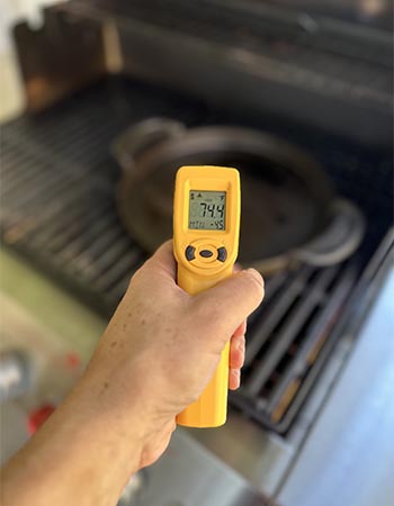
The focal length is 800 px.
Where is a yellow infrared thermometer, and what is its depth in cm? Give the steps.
Position in the image: (207, 262)
Edge pixels: (205, 165), (207, 426)
Span in the image = √((207 − 205)² + (426 − 165)²) = 261 px
True span ≈ 17.4 cm
Distance = focal length × true span / span in the image = 800 × 17.4 / 261 = 53.3 cm
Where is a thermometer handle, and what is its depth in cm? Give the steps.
Position in the image: (220, 379)
Edge pixels: (203, 277), (209, 426)
Span in the image = √((209 − 203)² + (426 − 277)²) = 149 px
True span ≈ 9.9 cm
Distance = focal length × true span / span in the image = 800 × 9.9 / 149 = 53.2 cm
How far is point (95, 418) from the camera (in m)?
0.491
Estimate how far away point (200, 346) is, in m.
0.500
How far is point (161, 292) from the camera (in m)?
0.523
